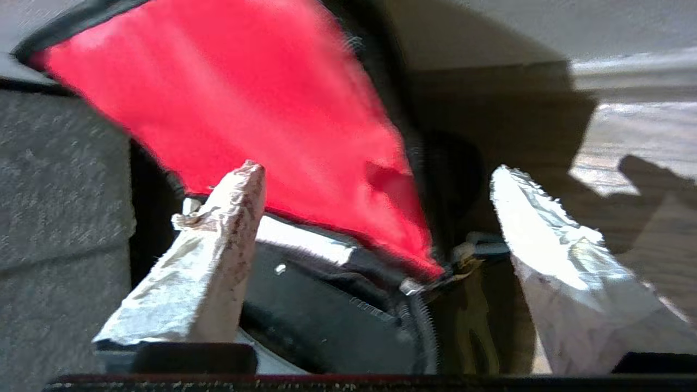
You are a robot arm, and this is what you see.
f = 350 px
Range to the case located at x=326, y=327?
About 25.2cm from the camera.
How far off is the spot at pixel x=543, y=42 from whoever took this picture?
Maybe 21.5cm.
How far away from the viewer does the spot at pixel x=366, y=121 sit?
Roughly 16.0cm from the viewpoint.
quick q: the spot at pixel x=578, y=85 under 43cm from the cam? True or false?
true
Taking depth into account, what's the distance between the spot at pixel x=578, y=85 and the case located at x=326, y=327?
approx 25.8cm
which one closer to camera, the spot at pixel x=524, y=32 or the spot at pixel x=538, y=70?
Looks like the spot at pixel x=524, y=32.
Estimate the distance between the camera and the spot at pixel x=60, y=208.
53.8cm.
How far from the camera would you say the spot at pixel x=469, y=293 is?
Maybe 24.0cm.
